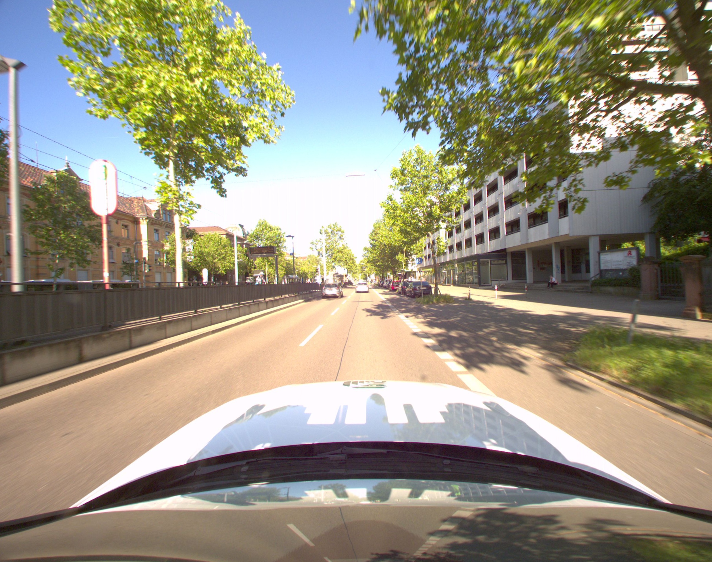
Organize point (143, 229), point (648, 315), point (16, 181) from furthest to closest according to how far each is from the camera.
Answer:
point (143, 229) → point (648, 315) → point (16, 181)

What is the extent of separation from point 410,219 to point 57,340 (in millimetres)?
15729

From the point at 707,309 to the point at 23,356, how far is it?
52.3ft

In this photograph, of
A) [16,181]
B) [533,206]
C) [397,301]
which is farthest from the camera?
[397,301]

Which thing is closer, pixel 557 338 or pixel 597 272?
pixel 557 338

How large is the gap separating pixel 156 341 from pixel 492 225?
3438cm

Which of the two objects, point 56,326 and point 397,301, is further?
point 397,301

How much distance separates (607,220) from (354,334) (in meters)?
23.0

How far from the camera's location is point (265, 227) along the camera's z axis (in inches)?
1865

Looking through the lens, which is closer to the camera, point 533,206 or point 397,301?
point 533,206

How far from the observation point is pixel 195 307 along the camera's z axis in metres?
8.18

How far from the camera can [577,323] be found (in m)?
7.86

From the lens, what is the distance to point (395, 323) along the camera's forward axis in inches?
363

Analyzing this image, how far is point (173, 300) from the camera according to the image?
286 inches

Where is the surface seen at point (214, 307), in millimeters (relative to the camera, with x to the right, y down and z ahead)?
(-5080, 961, 9225)

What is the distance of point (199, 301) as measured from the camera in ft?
27.6

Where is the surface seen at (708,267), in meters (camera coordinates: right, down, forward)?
(10.03, -0.33, 7.68)

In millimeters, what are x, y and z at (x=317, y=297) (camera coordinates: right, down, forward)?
(-3926, 1654, 24122)

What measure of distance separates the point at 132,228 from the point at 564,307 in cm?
6173

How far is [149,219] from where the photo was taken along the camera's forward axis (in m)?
48.0

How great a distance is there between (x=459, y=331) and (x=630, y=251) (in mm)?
40477

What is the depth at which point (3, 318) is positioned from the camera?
3.85m

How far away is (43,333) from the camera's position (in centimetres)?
459
